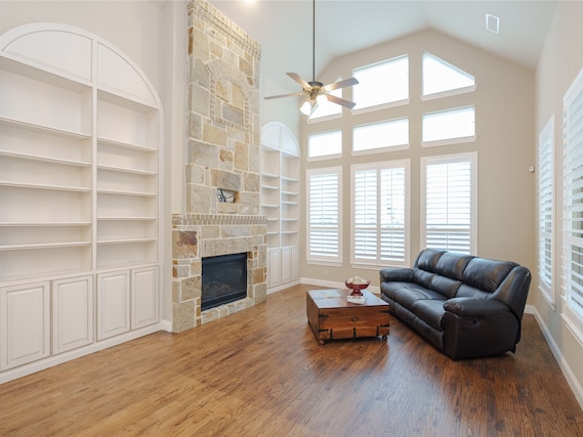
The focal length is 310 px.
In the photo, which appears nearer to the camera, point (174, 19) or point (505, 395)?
point (505, 395)

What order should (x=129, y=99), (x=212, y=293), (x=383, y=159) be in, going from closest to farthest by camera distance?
(x=129, y=99), (x=212, y=293), (x=383, y=159)

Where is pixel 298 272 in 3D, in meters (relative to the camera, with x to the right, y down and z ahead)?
(0.17, 1.19, 6.82)

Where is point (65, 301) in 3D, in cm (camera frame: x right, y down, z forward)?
(-228, 84, 324)

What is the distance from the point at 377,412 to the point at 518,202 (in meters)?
4.08

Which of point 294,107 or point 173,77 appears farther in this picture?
point 294,107

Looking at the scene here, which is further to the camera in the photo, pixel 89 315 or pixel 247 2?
pixel 247 2

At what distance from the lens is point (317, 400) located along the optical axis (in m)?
2.45

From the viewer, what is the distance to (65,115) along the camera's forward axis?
3416 mm

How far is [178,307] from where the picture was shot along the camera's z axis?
4.05 meters

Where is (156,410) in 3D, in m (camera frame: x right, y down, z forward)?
(-1.01, 1.44, 2.37)

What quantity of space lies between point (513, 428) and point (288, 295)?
4.13 meters

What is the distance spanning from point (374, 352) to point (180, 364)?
201 centimetres

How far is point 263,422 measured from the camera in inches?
86.9

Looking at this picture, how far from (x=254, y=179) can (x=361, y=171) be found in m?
2.17

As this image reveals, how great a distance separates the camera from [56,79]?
321 centimetres

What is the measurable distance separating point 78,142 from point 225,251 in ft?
7.39

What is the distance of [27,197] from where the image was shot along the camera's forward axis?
316 cm

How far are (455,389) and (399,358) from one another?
67 centimetres

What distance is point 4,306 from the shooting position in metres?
2.83

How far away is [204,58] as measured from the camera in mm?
4347

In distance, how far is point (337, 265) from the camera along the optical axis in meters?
6.39

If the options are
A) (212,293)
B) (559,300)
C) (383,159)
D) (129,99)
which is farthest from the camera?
(383,159)
